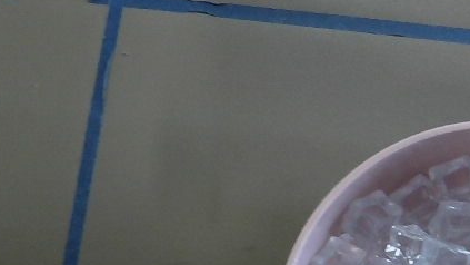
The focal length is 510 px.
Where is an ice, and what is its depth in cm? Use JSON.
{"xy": [457, 222], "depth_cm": 28.0}
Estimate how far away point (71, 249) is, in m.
0.338
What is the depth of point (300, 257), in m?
0.240
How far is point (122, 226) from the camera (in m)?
0.338
